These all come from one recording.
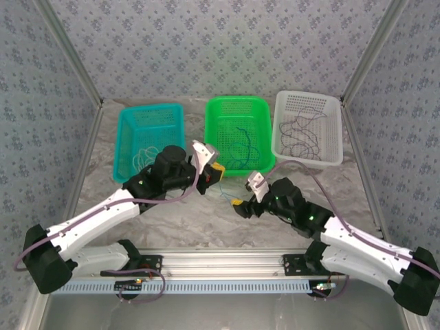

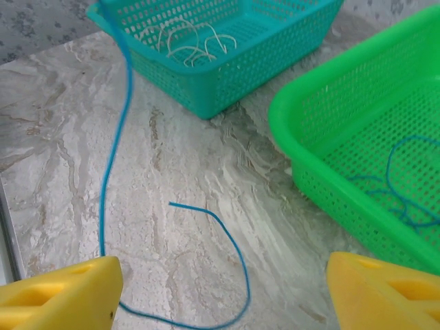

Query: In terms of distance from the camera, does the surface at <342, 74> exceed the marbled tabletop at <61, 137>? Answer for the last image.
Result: No.
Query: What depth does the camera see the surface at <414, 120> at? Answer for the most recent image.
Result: 351 mm.
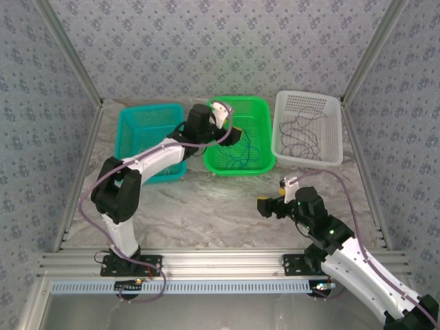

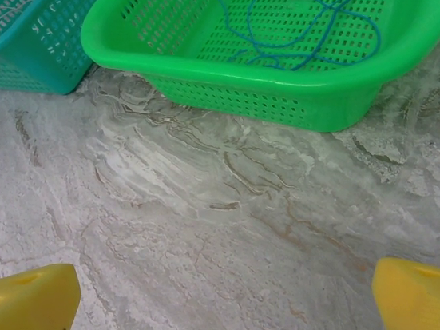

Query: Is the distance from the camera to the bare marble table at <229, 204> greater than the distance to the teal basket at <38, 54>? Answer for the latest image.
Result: No.
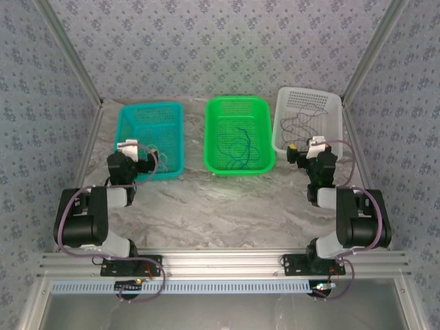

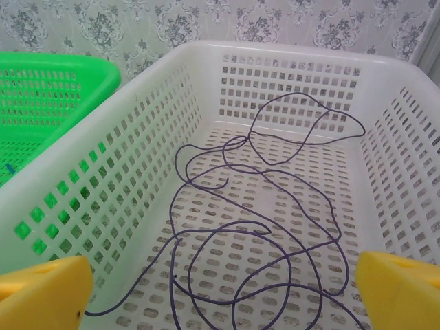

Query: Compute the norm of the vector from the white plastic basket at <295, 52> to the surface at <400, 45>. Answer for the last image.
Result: 214 mm.
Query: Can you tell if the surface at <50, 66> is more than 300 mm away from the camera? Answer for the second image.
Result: Yes.
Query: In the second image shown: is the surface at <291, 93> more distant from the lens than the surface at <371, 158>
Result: No.
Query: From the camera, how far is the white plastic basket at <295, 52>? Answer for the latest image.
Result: 298 mm.
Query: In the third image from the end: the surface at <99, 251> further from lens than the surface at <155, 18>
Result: No.
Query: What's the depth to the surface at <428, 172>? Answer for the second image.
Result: 300 mm.
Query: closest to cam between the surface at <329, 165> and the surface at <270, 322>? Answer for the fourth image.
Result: The surface at <270, 322>.
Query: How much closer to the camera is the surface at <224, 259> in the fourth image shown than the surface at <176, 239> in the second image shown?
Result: 50 mm.
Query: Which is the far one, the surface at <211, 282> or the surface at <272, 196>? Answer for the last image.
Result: The surface at <272, 196>.
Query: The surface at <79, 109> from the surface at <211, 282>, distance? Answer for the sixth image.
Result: 168 mm.
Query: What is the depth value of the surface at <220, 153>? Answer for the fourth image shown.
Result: 271 mm.
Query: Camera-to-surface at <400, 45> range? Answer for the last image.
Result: 395 mm.
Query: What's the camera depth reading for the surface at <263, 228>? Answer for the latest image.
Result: 238 mm.
